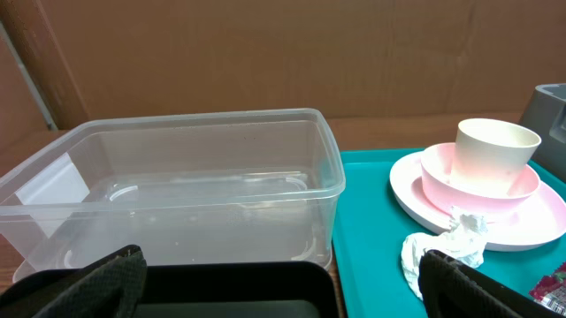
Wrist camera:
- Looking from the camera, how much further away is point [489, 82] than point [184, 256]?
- 0.301 metres
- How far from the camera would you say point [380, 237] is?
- 0.319 metres
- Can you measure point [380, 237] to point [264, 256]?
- 0.131 metres
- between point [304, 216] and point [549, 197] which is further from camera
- Point [549, 197]
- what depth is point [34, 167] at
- 0.291 metres
